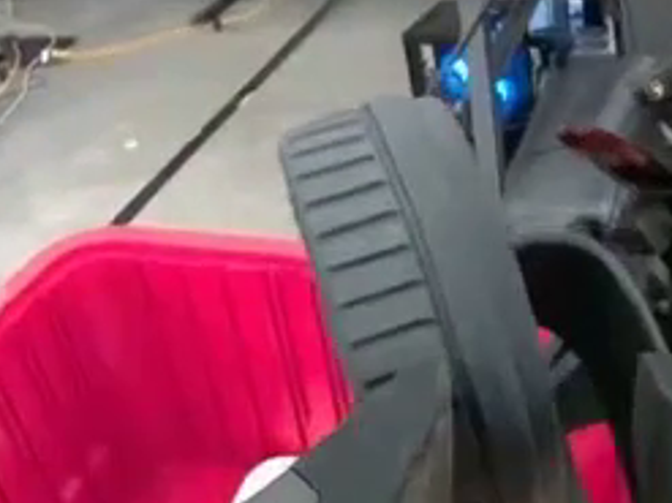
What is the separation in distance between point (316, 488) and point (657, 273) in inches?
10.58

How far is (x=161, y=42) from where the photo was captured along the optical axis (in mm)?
4510

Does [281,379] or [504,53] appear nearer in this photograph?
[281,379]

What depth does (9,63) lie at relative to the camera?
14.175ft

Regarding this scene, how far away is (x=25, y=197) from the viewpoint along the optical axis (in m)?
3.27

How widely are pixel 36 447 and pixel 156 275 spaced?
130 millimetres

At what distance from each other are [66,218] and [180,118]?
0.74 metres

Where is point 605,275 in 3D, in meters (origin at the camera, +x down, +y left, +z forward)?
(0.007, -0.074, 0.235)

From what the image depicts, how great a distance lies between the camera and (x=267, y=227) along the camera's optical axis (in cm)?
280.0

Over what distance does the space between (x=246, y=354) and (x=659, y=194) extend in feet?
1.19

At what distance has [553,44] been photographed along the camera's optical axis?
9.586ft

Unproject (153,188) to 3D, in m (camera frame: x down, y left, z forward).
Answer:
(-0.215, 0.607, 3.148)

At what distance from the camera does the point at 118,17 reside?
16.129ft

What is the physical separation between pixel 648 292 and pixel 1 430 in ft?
1.35

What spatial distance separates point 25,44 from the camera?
459.8 centimetres

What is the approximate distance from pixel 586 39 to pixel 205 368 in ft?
8.72

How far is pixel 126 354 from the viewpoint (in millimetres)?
646

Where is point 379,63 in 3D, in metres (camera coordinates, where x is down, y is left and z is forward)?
(-0.800, -0.199, 3.766)

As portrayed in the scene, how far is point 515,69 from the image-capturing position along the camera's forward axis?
8.600 ft
